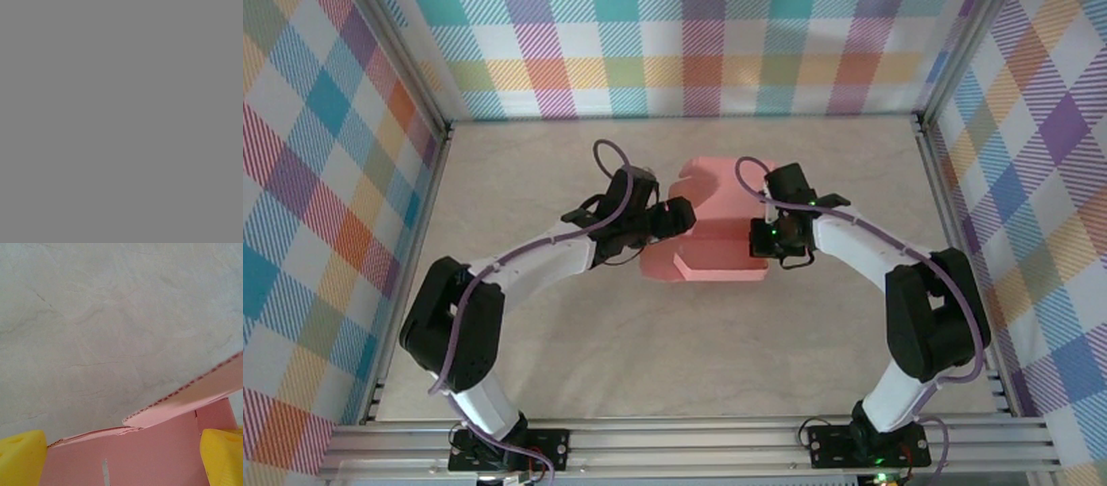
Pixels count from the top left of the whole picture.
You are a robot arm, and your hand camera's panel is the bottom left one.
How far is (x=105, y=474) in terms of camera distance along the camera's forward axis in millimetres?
187

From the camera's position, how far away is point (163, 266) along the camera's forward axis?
0.989 feet

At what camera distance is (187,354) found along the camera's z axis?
0.306 meters

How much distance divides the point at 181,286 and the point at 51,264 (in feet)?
0.675

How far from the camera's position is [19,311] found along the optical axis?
18.4 centimetres

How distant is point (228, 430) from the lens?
0.209 meters

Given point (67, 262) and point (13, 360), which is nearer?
point (13, 360)

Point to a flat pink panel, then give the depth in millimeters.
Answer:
[155,450], 221 millimeters

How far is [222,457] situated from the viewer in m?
0.075

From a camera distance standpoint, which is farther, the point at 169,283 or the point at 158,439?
the point at 169,283

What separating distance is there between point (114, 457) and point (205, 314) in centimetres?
28.0

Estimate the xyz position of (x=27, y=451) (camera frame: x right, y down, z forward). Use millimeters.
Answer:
(-37, 34, 77)

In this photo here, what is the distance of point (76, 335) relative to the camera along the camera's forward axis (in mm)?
212

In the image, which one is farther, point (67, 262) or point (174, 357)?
point (174, 357)

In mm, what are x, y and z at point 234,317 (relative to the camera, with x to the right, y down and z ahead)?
(230, -95, 400)

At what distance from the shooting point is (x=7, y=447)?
0.073 metres

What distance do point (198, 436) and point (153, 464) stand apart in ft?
0.264

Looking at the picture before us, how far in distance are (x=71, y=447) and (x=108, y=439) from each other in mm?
36
